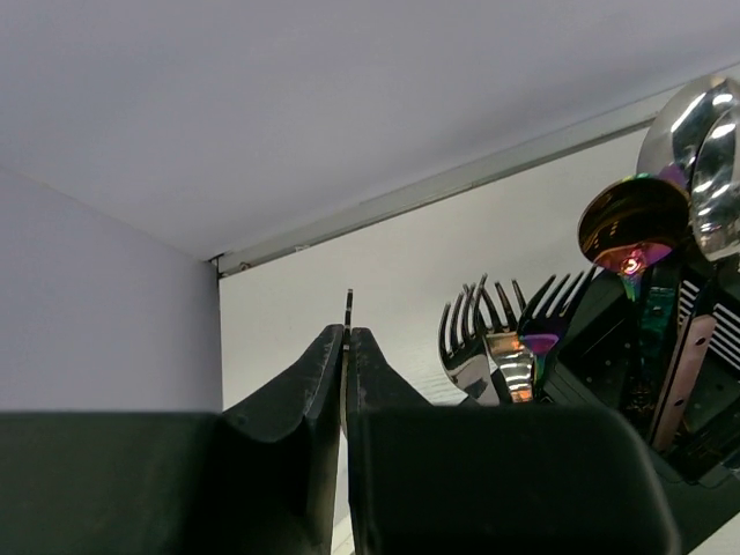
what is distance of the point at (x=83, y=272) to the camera 403 millimetres
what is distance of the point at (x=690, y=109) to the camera 175 millimetres
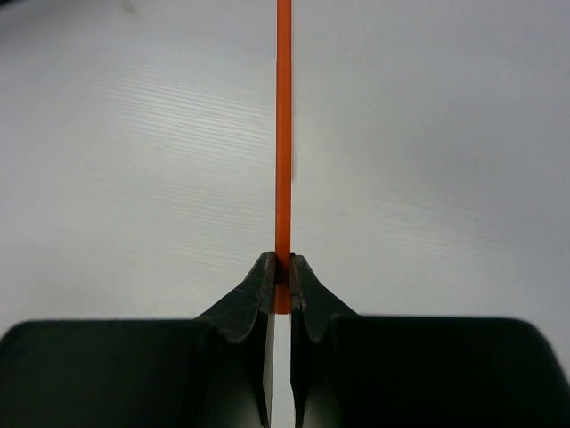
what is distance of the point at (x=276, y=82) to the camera 314 millimetres
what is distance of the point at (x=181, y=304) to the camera 315 millimetres
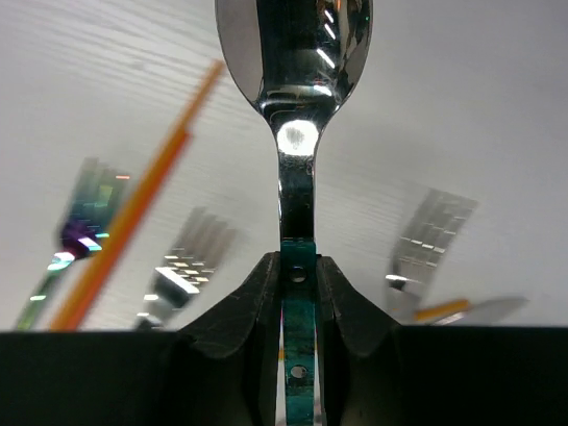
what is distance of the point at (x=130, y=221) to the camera 221 millimetres
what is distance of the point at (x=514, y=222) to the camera 218 millimetres
